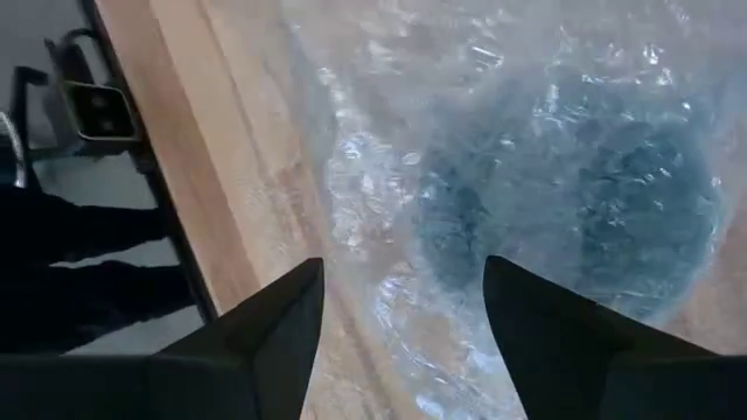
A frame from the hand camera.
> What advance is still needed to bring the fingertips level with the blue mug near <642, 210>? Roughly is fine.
8cm.
